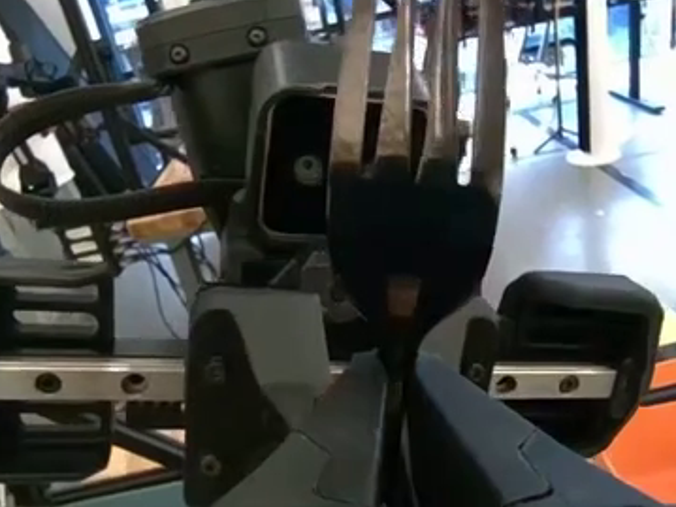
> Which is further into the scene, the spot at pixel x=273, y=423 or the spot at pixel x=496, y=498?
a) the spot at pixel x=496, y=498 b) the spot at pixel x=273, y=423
b)
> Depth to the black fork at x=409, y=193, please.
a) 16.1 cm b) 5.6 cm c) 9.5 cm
c)
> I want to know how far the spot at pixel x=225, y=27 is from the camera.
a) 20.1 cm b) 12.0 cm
a)
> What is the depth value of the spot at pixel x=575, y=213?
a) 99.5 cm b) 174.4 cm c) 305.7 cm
c)
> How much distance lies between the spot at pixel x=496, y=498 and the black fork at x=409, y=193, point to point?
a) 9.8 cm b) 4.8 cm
b)
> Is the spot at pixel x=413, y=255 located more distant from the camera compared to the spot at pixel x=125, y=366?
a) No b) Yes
a)
